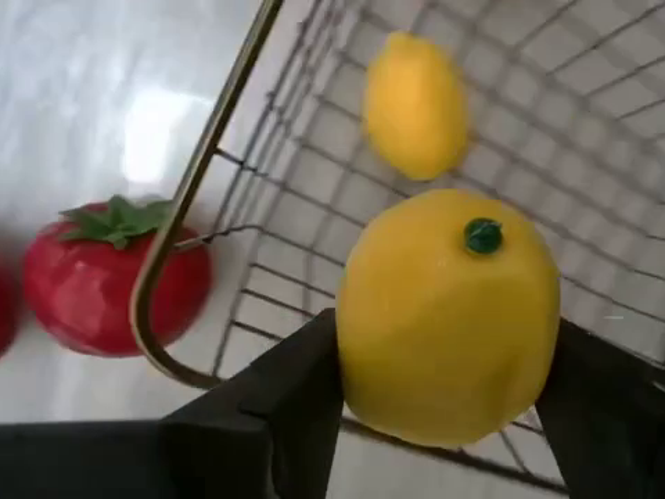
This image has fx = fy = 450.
[request] Planning a pinch grasp on the yellow lemon: how wide is it?
[reply] 0.049 metres
[request] Planning a pinch grasp on the yellow round fruit: how wide is it?
[reply] 0.041 metres
[request] What is the depth value of the yellow round fruit?
[reply] 0.076 metres
[request] Which is at less depth: the yellow lemon or the red tomato?
[reply] the red tomato
